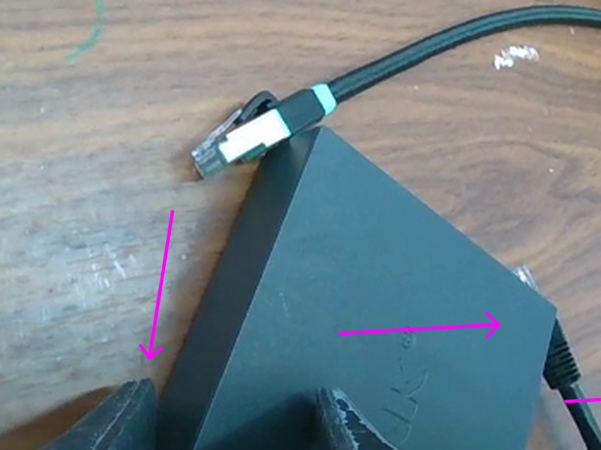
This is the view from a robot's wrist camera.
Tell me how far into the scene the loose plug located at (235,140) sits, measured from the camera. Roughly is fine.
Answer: 16 centimetres
